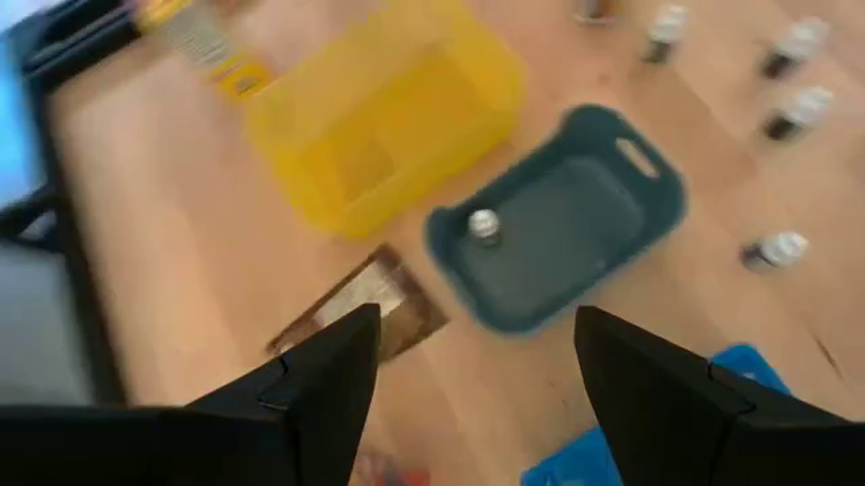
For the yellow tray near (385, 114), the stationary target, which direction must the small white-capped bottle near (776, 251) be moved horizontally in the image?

left

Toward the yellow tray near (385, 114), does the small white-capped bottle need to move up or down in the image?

up

